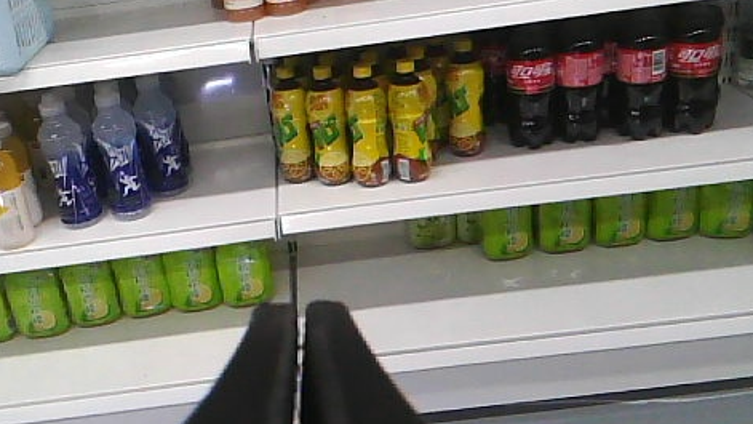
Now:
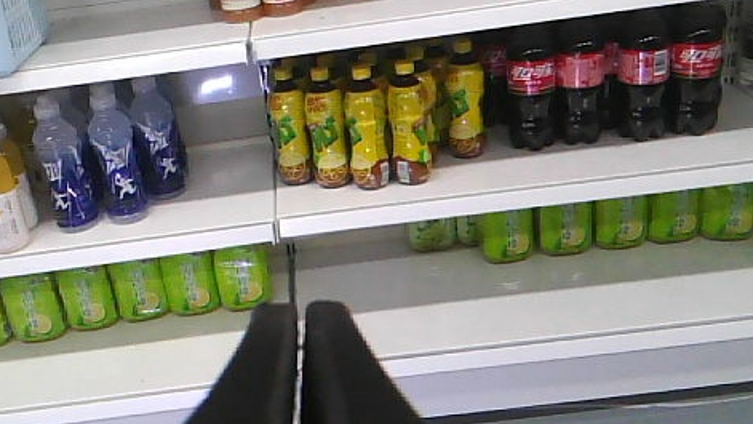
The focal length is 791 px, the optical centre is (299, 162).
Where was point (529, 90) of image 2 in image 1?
[529, 89]
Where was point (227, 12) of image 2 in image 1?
[230, 11]
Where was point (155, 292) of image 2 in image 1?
[158, 288]
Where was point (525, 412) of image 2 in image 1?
[524, 407]
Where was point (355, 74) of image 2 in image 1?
[356, 73]
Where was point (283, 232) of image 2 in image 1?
[285, 229]
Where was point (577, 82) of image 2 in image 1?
[576, 81]
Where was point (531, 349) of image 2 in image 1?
[530, 345]
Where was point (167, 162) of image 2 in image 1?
[170, 160]
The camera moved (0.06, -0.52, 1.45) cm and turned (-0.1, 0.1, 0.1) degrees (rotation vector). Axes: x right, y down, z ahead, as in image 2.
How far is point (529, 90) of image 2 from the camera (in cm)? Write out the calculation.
Match in image 1: (529, 89)
Lens distortion: small
With the camera's turn undone = (529, 89) rotated by (0.1, -0.1, -0.1) degrees = (527, 87)
Disparity in y = 87 - 90 = -3 px, too small to triangulate
Depth ≈ 132.6 cm
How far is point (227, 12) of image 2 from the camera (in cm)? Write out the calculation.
Match in image 1: (230, 11)
Lens distortion: small
With the camera's turn undone = (230, 11) rotated by (0.1, -0.1, -0.1) degrees = (228, 10)
Disparity in y = 10 - 12 = -2 px, too small to triangulate
Depth ≈ 124.7 cm
